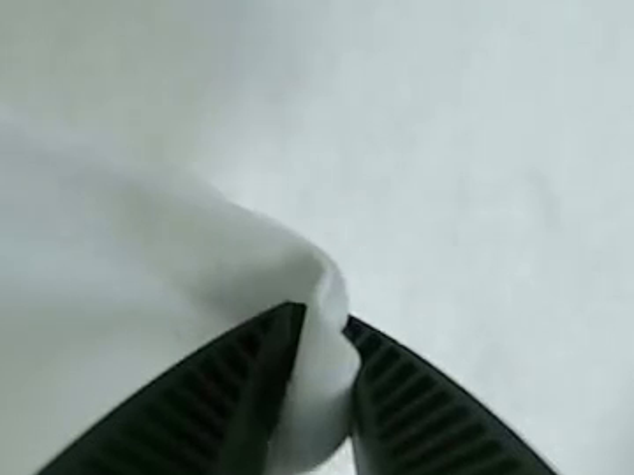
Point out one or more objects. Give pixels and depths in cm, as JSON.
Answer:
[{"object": "white shirt", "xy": [58, 273], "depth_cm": 14.9}]

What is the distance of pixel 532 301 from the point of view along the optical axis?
0.179 m

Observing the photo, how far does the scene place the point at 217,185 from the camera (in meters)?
0.172

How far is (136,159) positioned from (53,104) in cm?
2.2

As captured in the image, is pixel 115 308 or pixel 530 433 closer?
pixel 115 308

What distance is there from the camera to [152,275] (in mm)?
149

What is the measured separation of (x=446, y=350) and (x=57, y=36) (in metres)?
0.108

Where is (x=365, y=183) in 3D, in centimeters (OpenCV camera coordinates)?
(1.1, -1.2, 17.3)

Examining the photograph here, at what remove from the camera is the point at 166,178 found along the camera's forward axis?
0.164 metres

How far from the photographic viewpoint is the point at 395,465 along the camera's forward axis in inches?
3.50

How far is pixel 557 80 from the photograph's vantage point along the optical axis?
16.8 cm

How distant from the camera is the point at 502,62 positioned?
16.7 centimetres

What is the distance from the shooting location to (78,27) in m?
0.166

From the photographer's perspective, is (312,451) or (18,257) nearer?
(312,451)

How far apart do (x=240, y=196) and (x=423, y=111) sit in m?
0.044

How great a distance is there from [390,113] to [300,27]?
0.026 m

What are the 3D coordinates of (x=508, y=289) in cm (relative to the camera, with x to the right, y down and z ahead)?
(4.3, 1.2, 17.8)

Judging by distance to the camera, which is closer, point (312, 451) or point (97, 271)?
point (312, 451)
